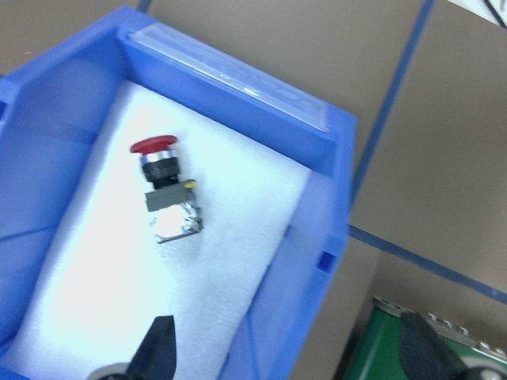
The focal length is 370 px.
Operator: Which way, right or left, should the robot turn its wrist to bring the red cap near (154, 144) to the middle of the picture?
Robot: left
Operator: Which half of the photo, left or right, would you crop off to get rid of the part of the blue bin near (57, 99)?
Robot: left
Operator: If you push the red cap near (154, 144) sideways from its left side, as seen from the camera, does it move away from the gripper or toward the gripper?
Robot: toward the gripper
